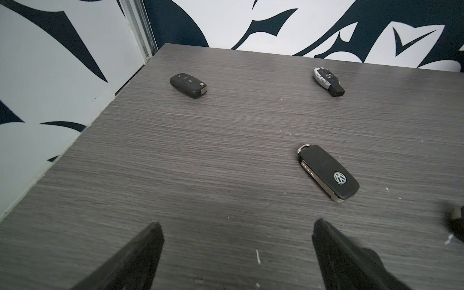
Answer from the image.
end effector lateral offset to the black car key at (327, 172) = Right: 0.102 meters.
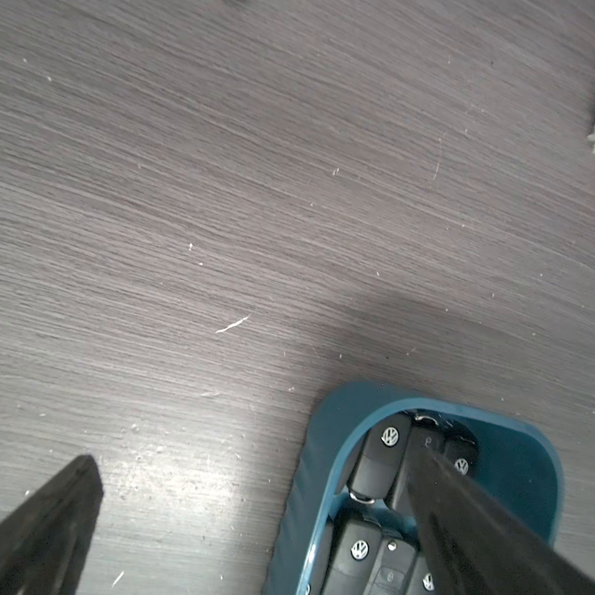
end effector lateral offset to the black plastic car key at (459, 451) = Right: 0.149 meters.
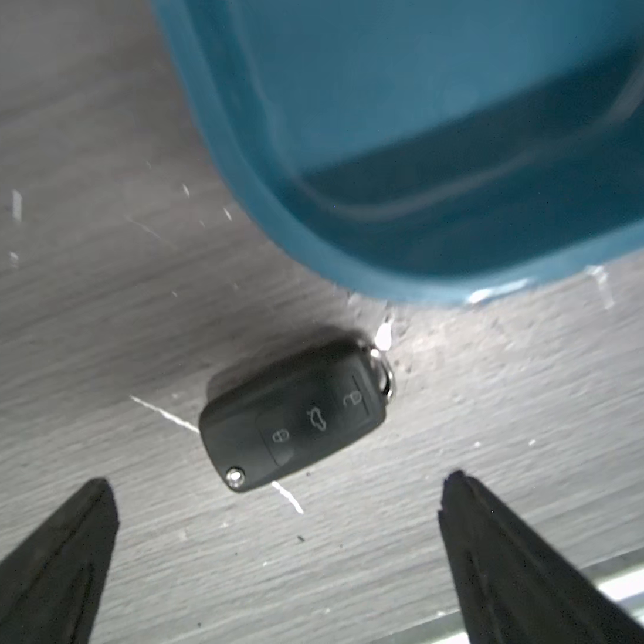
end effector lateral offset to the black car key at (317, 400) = Right: 0.015 meters.
